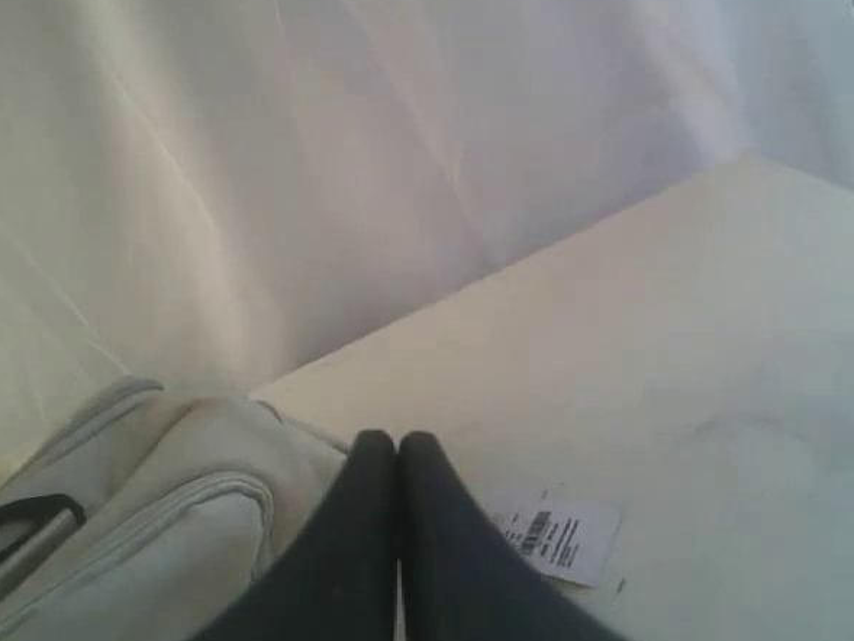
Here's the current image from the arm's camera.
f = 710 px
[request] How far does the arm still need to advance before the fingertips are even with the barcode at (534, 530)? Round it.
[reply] 23 cm
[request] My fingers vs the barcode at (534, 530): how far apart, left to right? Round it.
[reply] 8 cm to the right
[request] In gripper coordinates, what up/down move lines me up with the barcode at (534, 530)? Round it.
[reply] 19 cm down
